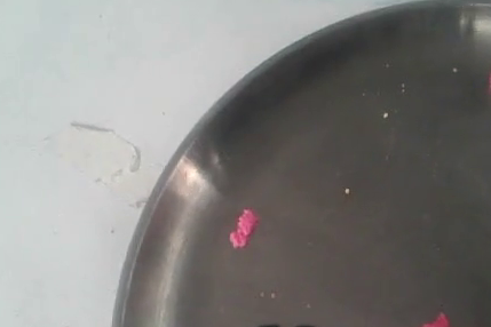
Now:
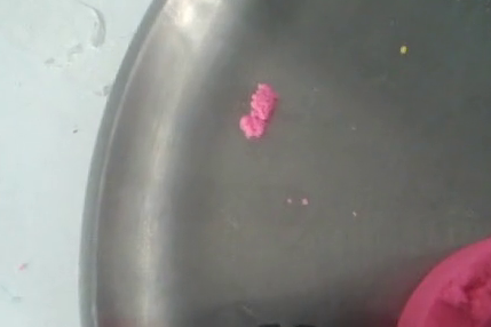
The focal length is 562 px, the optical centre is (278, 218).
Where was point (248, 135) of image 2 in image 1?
[235, 245]
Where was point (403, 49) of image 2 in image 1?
[347, 191]
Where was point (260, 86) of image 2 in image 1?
[245, 211]
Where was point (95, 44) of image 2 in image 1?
[132, 170]
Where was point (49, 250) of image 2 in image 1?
[87, 319]
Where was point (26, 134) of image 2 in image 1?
[77, 232]
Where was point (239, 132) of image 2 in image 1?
[229, 243]
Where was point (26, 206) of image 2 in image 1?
[73, 285]
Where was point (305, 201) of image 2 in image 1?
[273, 295]
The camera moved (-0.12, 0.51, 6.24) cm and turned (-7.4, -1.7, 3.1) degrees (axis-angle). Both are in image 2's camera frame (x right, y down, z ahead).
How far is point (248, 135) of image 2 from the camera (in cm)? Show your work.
Same point in image 1: (235, 245)
Lens distortion: small
Without the rotation = (235, 245) rotated by (7.4, 1.7, -3.1) degrees = (251, 174)
Disparity in y = 174 - 135 = 39 px
Pixels from centre = 174 - 218 = -44 px
Depth = (focal length * move down - pixels from centre * move ahead) / disparity = (562 * 0.51 - (-44) * 6.24) / 39 = (286.62 - (-274.56)) / 39 = 561.18 / 39 = 14.4 cm
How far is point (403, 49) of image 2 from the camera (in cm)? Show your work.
Same point in image 1: (347, 191)
Lens distortion: small
Without the rotation = (347, 191) rotated by (7.4, 1.7, -3.1) degrees = (362, 113)
Disparity in y = 113 - 49 = 64 px
Pixels from centre = 113 - 218 = -105 px
Depth = (focal length * move down - pixels from centre * move ahead) / disparity = (562 * 0.51 - (-105) * 6.24) / 64 = (286.62 - (-655.2)) / 64 = 941.82 / 64 = 14.7 cm
